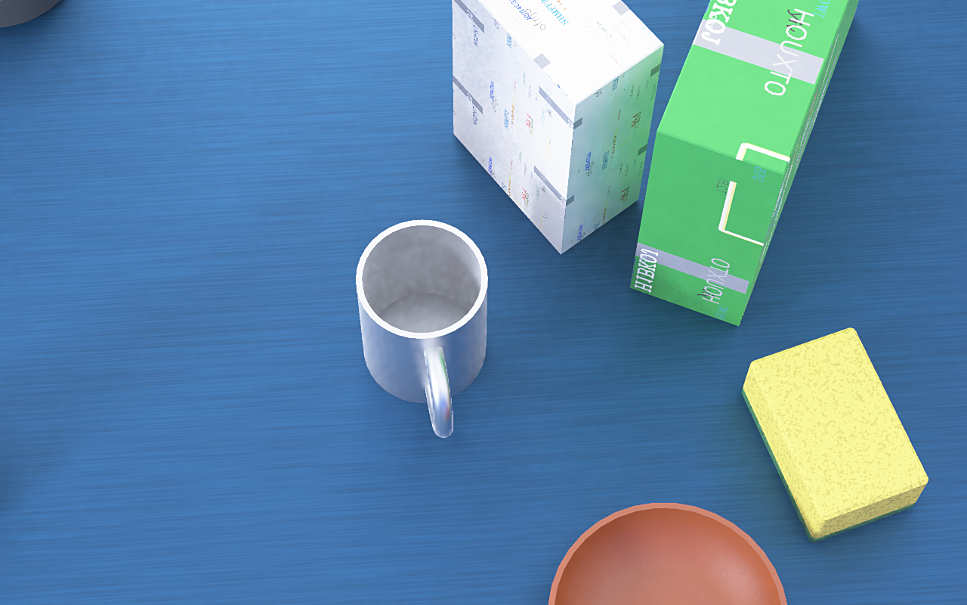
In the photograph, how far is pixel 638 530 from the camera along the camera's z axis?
1044 millimetres

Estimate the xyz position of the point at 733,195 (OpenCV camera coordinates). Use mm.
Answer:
(122, -52, 989)

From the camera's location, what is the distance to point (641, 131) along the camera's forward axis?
41.96 inches

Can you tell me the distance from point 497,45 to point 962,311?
1.005ft

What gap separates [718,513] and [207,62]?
39.7 centimetres

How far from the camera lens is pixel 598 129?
1.025 m

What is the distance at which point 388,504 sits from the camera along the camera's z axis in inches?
42.01

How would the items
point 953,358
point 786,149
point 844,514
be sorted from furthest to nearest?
point 953,358 > point 844,514 > point 786,149

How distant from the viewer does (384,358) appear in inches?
41.47

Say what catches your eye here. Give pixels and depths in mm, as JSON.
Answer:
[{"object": "mug", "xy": [421, 299], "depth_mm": 1113}, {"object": "box", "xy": [556, 105], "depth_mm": 1003}]

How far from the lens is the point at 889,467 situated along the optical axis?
1.036 m

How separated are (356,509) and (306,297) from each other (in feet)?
0.417

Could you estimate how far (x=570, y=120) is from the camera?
0.999 m

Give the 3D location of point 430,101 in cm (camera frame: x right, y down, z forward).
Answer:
(-3.1, -11.6, 117.1)

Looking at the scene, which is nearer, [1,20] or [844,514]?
[844,514]

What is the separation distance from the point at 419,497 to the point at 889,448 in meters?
0.246

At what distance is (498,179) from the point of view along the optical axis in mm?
1142

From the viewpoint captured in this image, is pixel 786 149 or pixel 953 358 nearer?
pixel 786 149
